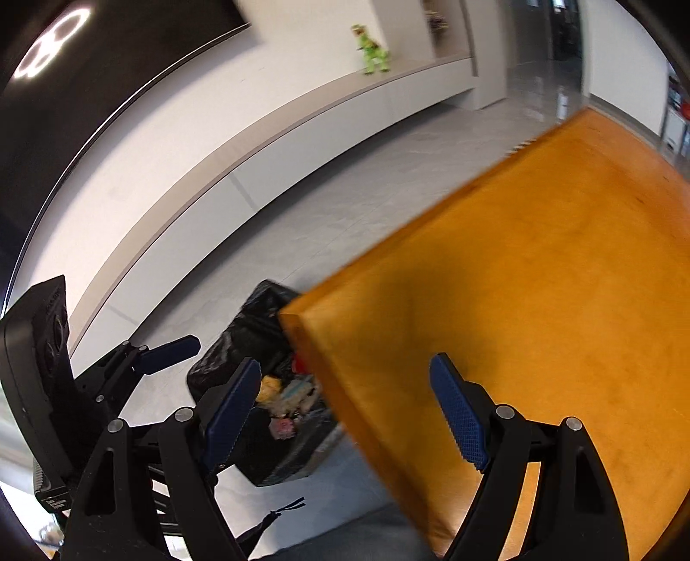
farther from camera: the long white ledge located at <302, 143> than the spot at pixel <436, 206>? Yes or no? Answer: Yes.
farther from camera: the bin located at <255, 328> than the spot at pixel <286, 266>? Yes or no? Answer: No.
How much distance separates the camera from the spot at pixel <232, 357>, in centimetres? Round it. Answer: 56 cm.
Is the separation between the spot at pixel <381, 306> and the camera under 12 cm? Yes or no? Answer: No.
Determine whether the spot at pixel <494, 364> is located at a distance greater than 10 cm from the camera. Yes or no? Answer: Yes.
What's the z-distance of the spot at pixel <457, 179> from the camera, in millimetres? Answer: 841 mm.
